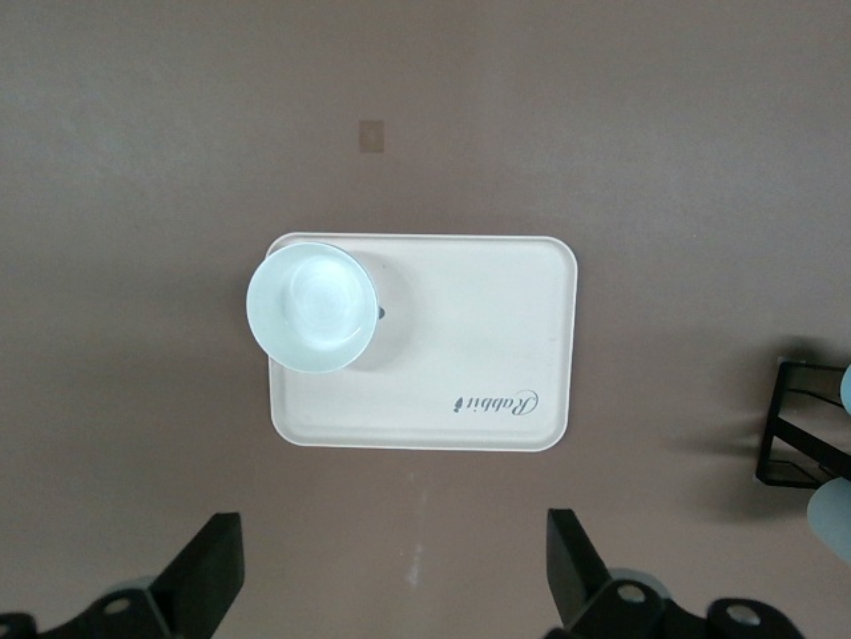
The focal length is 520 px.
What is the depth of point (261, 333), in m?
0.47
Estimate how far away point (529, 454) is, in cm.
54.5
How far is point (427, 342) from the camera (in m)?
0.53
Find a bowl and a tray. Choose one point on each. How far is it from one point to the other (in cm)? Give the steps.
Bowl: pixel (310, 305), depth ≈ 50.3 cm
Tray: pixel (454, 388), depth ≈ 53.3 cm
Difference in the image plane ≈ 16.5 cm
Depth difference = 53.3 - 50.3 = 3.0 cm
Straight-line distance = √(difference in the image plane² + depth difference²) = √(16.5² + 3.0²) = 16.8 cm
